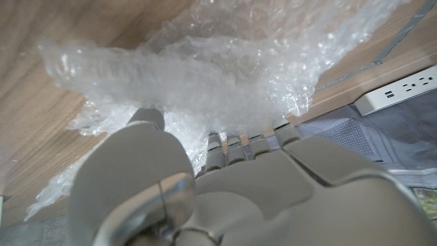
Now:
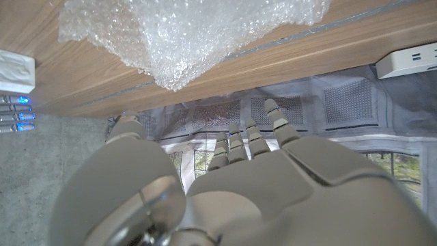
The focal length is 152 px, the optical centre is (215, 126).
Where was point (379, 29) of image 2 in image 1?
[349, 85]
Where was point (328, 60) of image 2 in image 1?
[310, 112]
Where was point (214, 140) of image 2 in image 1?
hidden
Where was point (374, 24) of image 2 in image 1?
[344, 84]
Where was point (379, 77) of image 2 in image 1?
[363, 114]
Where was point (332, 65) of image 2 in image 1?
[315, 113]
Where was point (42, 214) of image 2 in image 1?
out of view
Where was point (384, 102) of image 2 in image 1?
[379, 137]
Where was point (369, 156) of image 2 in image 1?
hidden
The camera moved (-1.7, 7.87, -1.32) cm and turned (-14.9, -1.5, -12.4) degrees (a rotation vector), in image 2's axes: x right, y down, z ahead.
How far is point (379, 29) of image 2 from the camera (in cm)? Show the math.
Same point in image 1: (349, 85)
Lens distortion: small, but non-square pixels can throw off triangulation
Estimated depth ≈ 28.3 cm
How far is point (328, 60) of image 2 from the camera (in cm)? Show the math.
Same point in image 1: (310, 112)
Lens distortion: small, but non-square pixels can throw off triangulation
Estimated depth ≈ 39.6 cm
